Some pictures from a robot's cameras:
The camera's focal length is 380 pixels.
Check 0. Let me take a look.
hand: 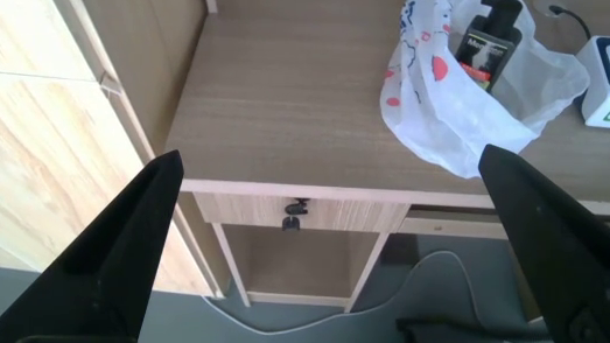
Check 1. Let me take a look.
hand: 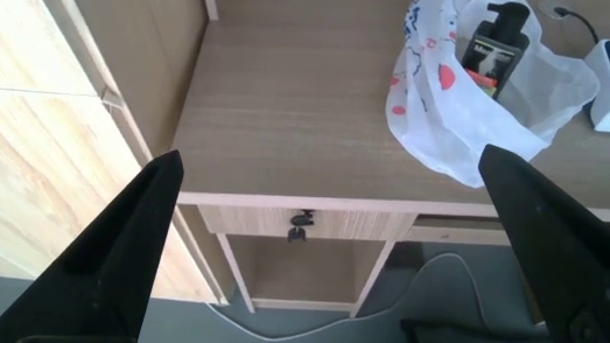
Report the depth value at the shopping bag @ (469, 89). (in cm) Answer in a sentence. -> The photo places the shopping bag @ (469, 89) at a depth of 39.9 cm.
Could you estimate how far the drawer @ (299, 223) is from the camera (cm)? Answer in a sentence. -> The distance between the lens and the drawer @ (299, 223) is 47.7 cm.
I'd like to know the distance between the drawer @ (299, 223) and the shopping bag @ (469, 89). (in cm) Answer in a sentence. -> Going straight from the drawer @ (299, 223) to the shopping bag @ (469, 89) covers 23.9 cm.
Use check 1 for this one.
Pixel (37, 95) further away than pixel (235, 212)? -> no
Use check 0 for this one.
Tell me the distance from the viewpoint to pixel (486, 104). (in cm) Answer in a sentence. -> The z-distance from the camera to pixel (486, 104) is 39.9 cm.
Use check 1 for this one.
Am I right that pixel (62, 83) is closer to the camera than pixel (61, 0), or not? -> no
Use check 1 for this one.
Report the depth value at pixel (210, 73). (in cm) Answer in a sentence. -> Pixel (210, 73) is at a depth of 54.8 cm.
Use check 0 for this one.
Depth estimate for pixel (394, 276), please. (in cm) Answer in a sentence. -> Measured from the camera, pixel (394, 276) is 110.1 cm away.
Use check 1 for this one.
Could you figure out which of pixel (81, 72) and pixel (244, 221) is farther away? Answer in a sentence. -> Measured from the camera, the farther of pixel (81, 72) and pixel (244, 221) is pixel (244, 221).
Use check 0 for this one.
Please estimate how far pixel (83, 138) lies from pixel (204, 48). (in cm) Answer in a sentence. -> In the real scene, pixel (83, 138) and pixel (204, 48) are separated by 21.7 cm, point to point.
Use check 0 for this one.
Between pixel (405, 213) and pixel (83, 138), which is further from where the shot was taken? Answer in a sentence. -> Comparing pixel (405, 213) and pixel (83, 138), the more distant object is pixel (405, 213).
